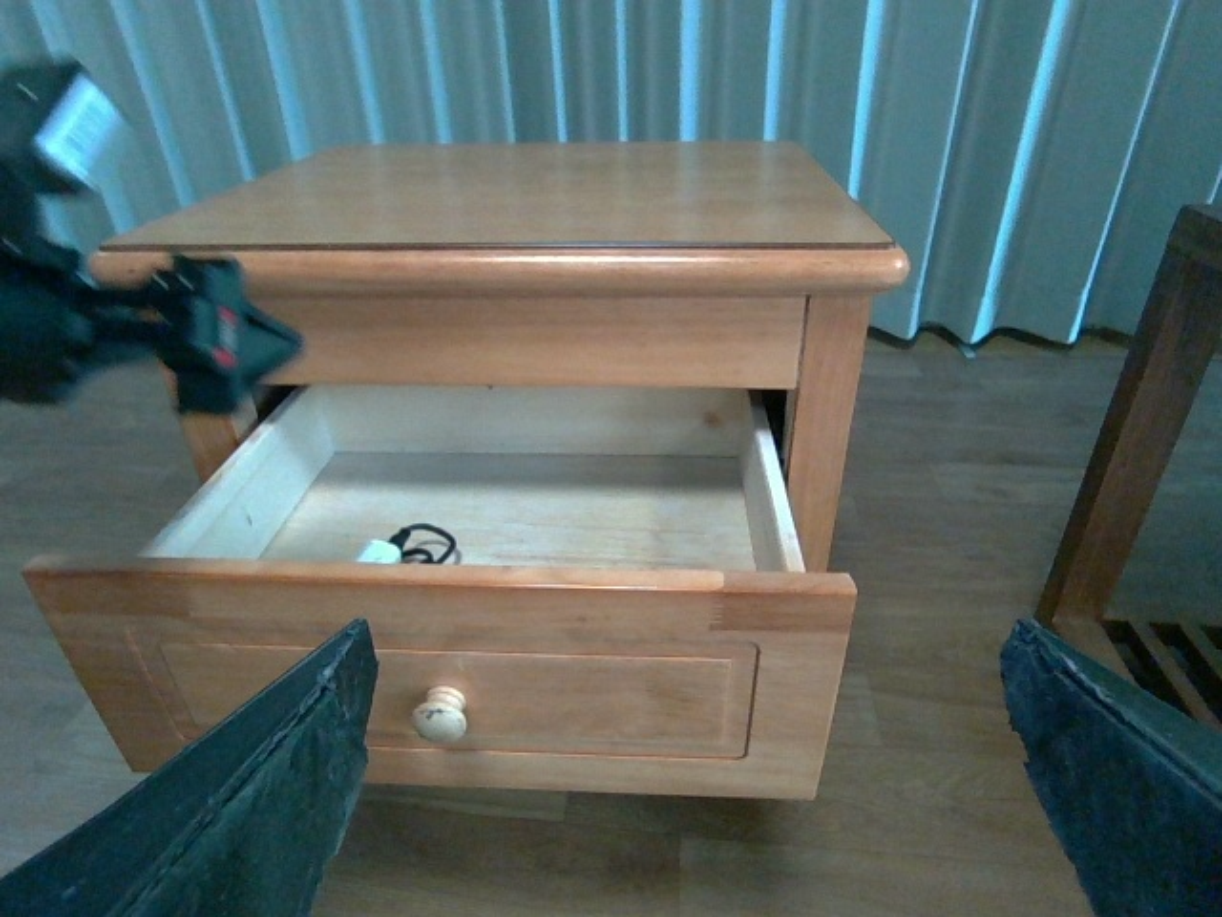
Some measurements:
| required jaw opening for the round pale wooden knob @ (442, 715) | 2.3 centimetres. |
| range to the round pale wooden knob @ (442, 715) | 34.3 centimetres. |
